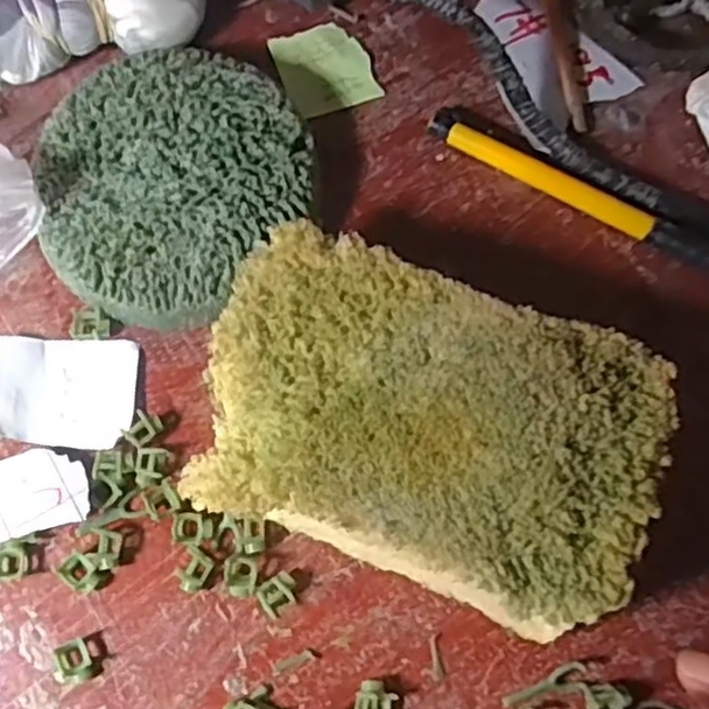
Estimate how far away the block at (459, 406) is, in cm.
24.1
